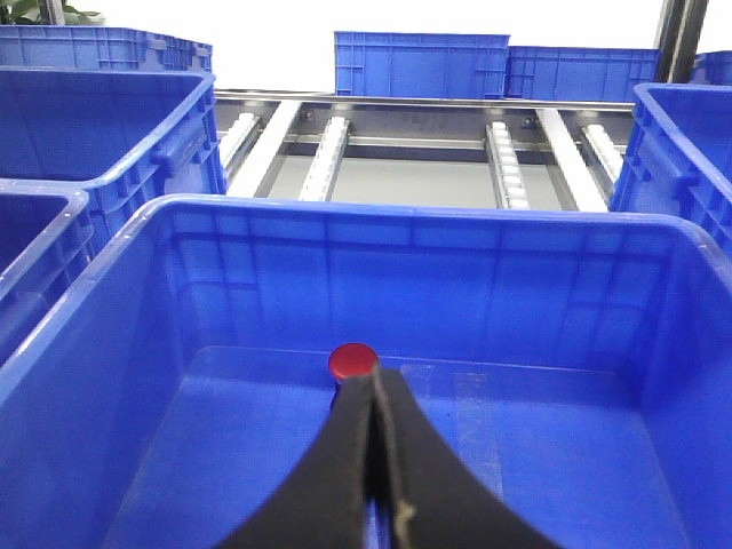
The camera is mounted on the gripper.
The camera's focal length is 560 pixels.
Prompt: Guess how far the red button is from the lens. (Unit: centimeters) Tell me briefly.
Response: 43.2 cm, roughly.

Prompt: Which way is the red button from the gripper, left or right? Answer in a sentence.
Response: For the red button, it's left.

